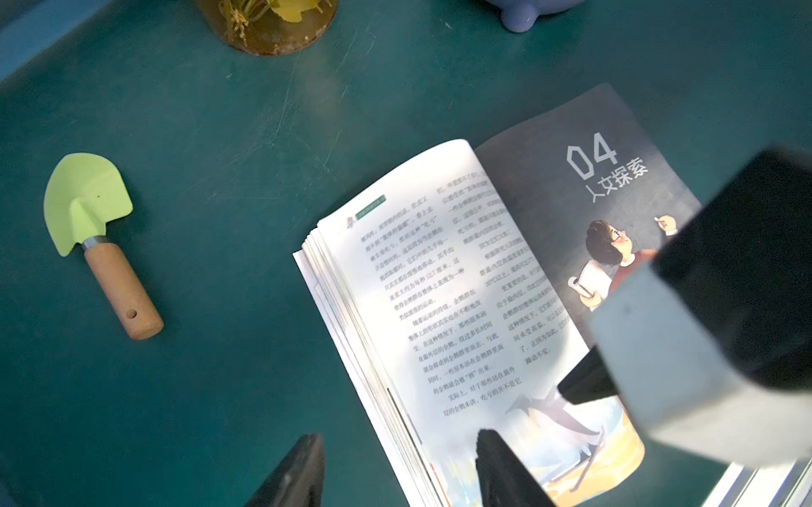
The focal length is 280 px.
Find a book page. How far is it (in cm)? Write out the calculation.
Pixel: (472, 331)
Edges: (395, 390), (557, 296)
Apparent size = √((557 - 395)² + (390 - 296)²) = 187 px
Actual size ≈ 14.5 cm
Distance = focal length × actual size / apparent size = 280 × 14.5 / 187 = 21.7 cm
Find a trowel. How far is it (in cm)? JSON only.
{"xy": [86, 192], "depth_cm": 24.9}
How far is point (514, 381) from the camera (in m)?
0.22
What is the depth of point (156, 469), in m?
0.22
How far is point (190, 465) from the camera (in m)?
0.22
